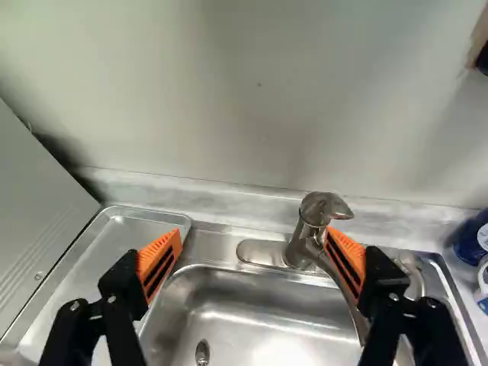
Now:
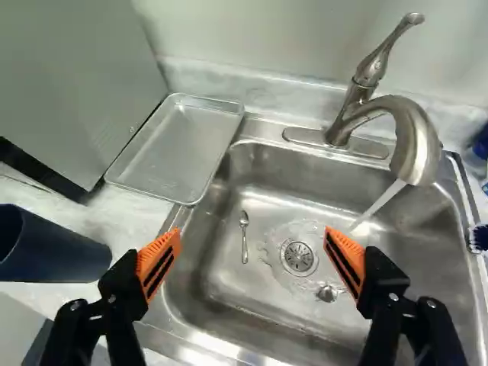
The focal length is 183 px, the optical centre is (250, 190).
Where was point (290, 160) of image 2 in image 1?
[250, 281]
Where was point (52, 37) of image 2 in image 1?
out of view
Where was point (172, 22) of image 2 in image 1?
[99, 142]
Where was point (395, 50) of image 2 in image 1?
[344, 166]
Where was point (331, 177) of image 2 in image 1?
[302, 296]
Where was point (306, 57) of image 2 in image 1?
[250, 171]
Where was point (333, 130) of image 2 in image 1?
[292, 253]
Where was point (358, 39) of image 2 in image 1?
[302, 158]
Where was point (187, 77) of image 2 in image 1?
[124, 189]
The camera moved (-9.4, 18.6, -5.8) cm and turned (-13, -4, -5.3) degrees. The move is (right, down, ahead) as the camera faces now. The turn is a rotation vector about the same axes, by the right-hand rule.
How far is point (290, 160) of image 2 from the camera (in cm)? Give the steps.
In image 1: (250, 281)
Lens distortion: small
Without the rotation = (250, 281) rotated by (13, 4, 5.3) degrees = (256, 234)
Shift in y = 234 - 160 = 74 px
Pixels from centre = 234 - 190 = 44 px
Depth = (focal length * move down - pixels from centre * move ahead) / shift = (183 * 18.6 - 44 * (-5.8)) / 74 = (3403.8 - (-255.2)) / 74 = 3659 / 74 = 49.4 cm
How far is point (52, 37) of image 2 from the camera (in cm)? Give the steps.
In image 1: out of view, so can't triangulate
Estimated depth ≈ 25.1 cm
